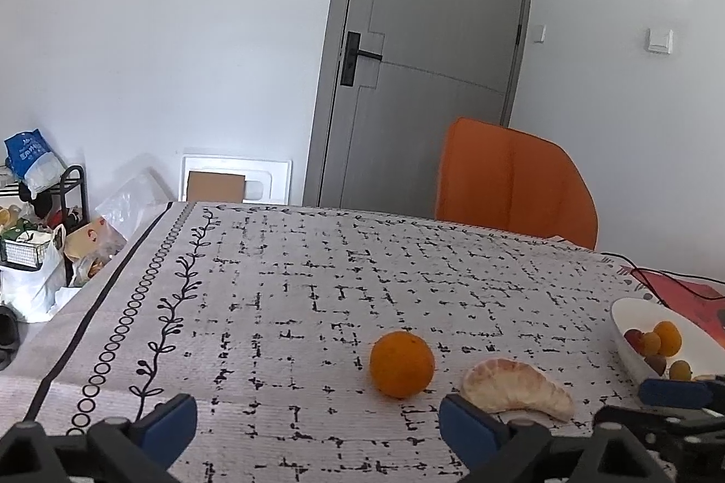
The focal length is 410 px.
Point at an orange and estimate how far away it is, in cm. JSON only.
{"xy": [401, 360], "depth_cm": 23.4}
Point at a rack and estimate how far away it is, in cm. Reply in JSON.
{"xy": [72, 179], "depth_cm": 148.0}
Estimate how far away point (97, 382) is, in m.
0.215
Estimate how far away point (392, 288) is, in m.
0.364
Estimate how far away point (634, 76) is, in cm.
85.0
